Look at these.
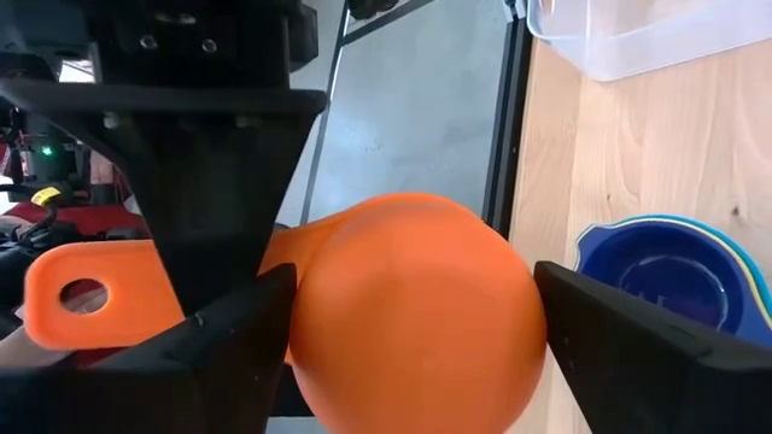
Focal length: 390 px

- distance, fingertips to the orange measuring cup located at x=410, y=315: 2 cm.
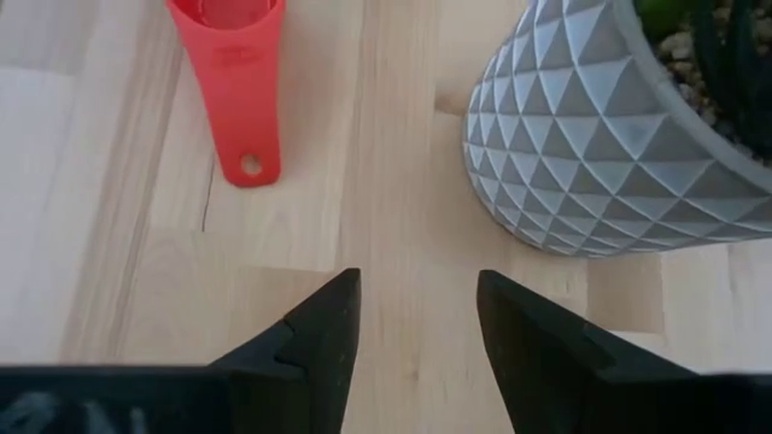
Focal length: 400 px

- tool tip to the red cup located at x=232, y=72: 14 cm.
